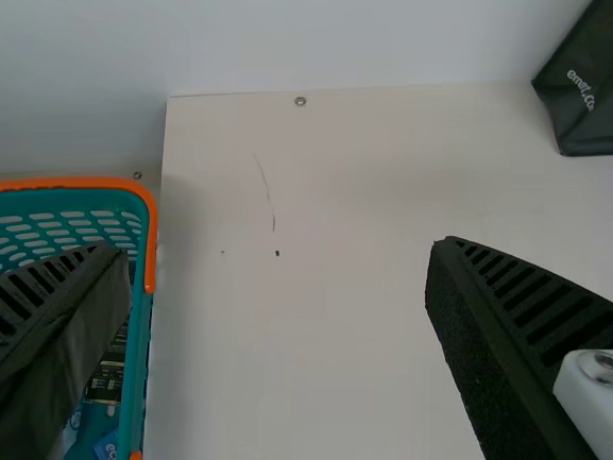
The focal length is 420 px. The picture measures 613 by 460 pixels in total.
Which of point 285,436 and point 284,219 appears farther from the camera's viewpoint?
point 284,219

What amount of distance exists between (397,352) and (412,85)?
34.3 centimetres

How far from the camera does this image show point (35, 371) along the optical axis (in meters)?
0.074

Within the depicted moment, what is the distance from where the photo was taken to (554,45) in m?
0.504

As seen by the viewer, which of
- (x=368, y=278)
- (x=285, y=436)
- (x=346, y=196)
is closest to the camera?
(x=285, y=436)

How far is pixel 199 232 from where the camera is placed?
17.70 inches

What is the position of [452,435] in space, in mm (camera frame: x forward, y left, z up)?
(378, -131, -185)

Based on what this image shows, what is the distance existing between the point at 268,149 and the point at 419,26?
223 millimetres

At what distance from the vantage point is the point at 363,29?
1.503 ft

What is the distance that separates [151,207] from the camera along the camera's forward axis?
39.4cm

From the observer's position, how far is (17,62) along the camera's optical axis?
450 millimetres

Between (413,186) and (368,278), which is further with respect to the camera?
(413,186)

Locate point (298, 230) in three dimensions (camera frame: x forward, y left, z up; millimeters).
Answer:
(454, 9, 0)

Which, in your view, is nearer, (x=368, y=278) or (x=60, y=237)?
(x=368, y=278)

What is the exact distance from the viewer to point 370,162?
1.613ft

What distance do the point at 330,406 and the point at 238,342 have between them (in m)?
0.105

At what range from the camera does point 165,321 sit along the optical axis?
0.411m

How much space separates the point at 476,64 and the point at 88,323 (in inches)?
21.87

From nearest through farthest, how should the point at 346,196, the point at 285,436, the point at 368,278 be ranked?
the point at 285,436, the point at 368,278, the point at 346,196

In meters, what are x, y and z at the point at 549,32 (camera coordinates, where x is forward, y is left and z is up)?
(0.485, -0.293, 0.238)

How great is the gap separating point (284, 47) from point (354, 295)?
0.291 metres

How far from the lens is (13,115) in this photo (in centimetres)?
52.1

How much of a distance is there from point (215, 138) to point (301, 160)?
10.9 centimetres
